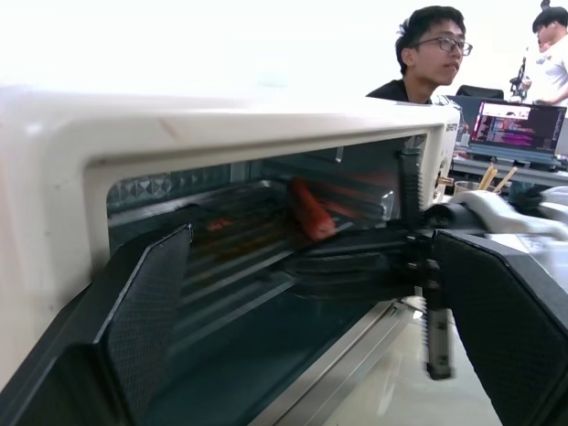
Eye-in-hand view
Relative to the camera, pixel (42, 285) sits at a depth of 7.9 centimetres.
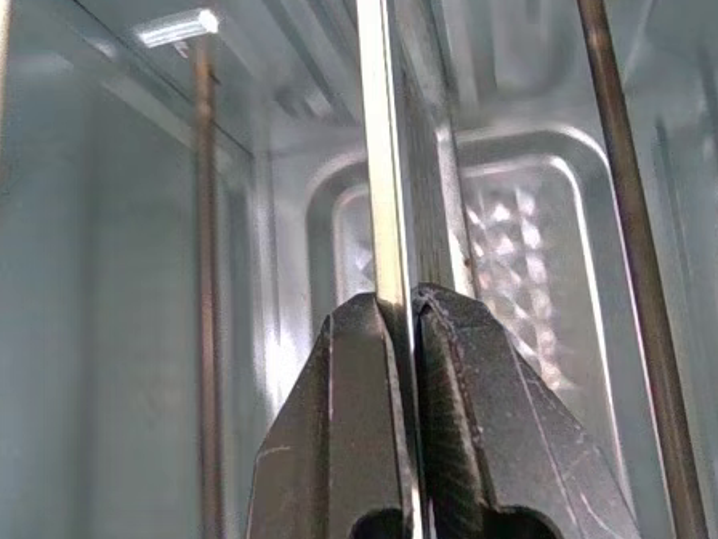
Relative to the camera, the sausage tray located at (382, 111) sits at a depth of 9.1 centimetres.
